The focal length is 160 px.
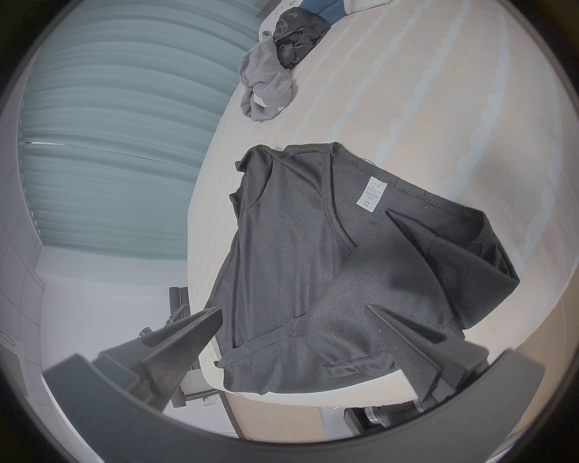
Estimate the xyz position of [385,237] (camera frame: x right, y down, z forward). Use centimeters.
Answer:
(8.3, 0.5, 12.2)

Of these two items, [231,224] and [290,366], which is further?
[231,224]

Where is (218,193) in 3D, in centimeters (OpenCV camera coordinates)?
(-26.6, -14.5, 54.4)

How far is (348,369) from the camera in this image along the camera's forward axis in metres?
0.119

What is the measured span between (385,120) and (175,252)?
9.284ft

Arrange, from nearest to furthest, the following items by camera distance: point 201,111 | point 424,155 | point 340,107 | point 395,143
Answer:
point 424,155 < point 395,143 < point 340,107 < point 201,111

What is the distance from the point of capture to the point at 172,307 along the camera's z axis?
1.680 meters

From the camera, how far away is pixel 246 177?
0.325 metres

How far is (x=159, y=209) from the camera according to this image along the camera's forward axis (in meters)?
1.521

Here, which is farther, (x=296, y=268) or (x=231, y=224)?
(x=231, y=224)

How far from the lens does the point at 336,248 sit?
0.535ft

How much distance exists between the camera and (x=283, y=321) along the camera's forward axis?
207 mm

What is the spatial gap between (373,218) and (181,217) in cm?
218.6

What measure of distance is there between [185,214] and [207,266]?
159.5 cm

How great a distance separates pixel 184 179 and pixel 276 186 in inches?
65.63

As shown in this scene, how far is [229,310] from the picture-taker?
1.105ft

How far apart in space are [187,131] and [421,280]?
5.611ft

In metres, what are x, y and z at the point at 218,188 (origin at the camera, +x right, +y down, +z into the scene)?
(-0.273, -0.165, 0.557)

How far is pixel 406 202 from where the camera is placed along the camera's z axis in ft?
0.377

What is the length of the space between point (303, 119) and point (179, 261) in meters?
2.927

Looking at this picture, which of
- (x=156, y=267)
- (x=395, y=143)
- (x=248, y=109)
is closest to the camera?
(x=395, y=143)

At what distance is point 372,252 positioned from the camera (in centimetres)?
13.0

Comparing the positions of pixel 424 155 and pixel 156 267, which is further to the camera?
pixel 156 267
